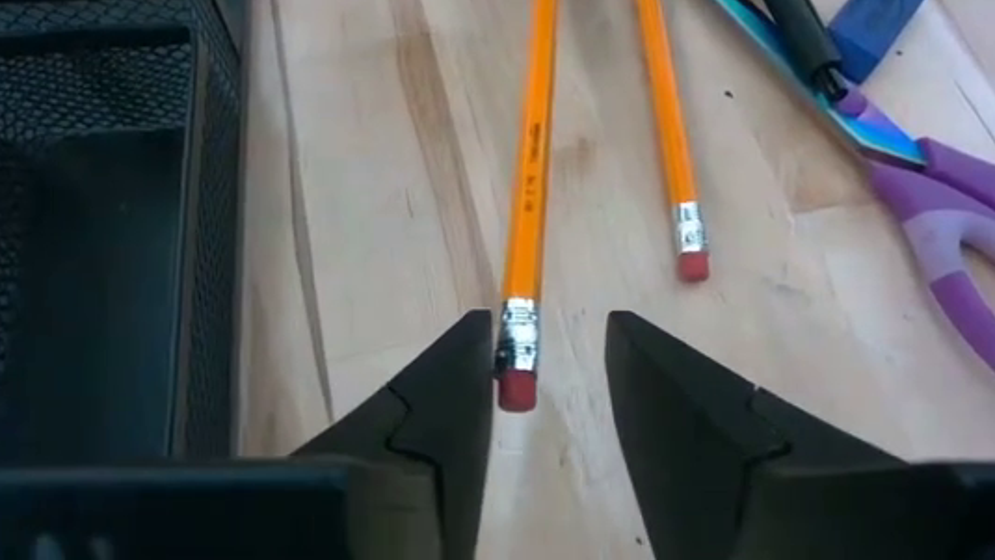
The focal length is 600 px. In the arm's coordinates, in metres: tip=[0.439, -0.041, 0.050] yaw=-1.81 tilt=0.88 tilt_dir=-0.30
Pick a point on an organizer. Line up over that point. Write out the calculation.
Organizer: pixel (69, 73)
Going straight down, the gripper lands at: (530, 392)
Offset right in the image ≈ -0.111 m
Offset up in the image ≈ 0.063 m
Image right, in the arm's axes = (cos(yaw), sin(yaw)) = (cos(-1.81), sin(-1.81)) = (-0.237, -0.972)
Image up, in the arm's axes = (-sin(yaw), cos(yaw)) = (0.972, -0.237)
Move = offset right * image right + offset up * image up = -0.111 * (-0.237, -0.972) + 0.063 * (0.972, -0.237) = (0.088, 0.093) m
New position = tip + move = (0.439, -0.041) + (0.088, 0.093) = (0.527, 0.052) m
Distance to move = sqrt(0.088^2 + 0.093^2) = 0.128 m
Already lined up (within 0.02 m)? 0.128 >= 0.02, so no
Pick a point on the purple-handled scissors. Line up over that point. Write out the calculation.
Purple-handled scissors: pixel (966, 203)
Going straight down, the gripper lands at: (530, 392)
Offset right in the image ≈ 0.119 m
Offset up in the image ≈ 0.050 m
Image right, in the arm's axes = (cos(yaw), sin(yaw)) = (cos(-1.81), sin(-1.81)) = (-0.237, -0.972)
Image up, in the arm's axes = (-sin(yaw), cos(yaw)) = (0.972, -0.237)
Move = offset right * image right + offset up * image up = 0.119 * (-0.237, -0.972) + 0.050 * (0.972, -0.237) = (0.020, -0.128) m
New position = tip + move = (0.439, -0.041) + (0.020, -0.128) = (0.459, -0.169) m
Distance to move = sqrt(0.020^2 + (-0.128)^2) = 0.130 m
Already lined up (within 0.02 m)? 0.130 >= 0.02, so no
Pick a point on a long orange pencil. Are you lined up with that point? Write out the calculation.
Long orange pencil: pixel (664, 86)
Going straight down, the gripper lands at: (530, 392)
Offset right in the image ≈ 0.040 m
Offset up in the image ≈ 0.088 m
Image right, in the arm's axes = (cos(yaw), sin(yaw)) = (cos(-1.81), sin(-1.81)) = (-0.237, -0.972)
Image up, in the arm's axes = (-sin(yaw), cos(yaw)) = (0.972, -0.237)
Move = offset right * image right + offset up * image up = 0.040 * (-0.237, -0.972) + 0.088 * (0.972, -0.237) = (0.076, -0.060) m
New position = tip + move = (0.439, -0.041) + (0.076, -0.060) = (0.515, -0.101) m
Distance to move = sqrt(0.076^2 + (-0.060)^2) = 0.097 m
Lined up (within 0.02 m)? 0.097 >= 0.02, so no
